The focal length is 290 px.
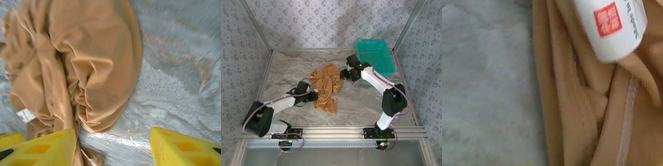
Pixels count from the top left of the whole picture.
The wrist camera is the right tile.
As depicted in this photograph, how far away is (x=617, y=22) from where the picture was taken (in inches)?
3.19

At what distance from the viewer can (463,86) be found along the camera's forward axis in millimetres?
99

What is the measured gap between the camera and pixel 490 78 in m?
0.101

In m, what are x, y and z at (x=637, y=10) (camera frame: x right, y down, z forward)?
(0.026, -0.022, 0.087)

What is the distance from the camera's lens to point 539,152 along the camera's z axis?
110 millimetres

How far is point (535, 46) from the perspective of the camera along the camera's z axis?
0.338 feet

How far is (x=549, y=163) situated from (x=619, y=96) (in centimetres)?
3.6

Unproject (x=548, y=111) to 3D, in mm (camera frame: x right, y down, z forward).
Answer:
(-1, 10, 106)

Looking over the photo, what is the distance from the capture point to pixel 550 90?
0.105m

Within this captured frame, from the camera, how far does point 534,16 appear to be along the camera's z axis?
0.102m

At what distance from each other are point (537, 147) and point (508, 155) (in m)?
0.010

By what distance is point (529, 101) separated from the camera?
107 mm

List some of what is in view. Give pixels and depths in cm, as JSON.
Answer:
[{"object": "white label", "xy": [610, 7], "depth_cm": 7.9}]

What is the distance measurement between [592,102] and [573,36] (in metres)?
0.026

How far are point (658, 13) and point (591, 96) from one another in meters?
0.039
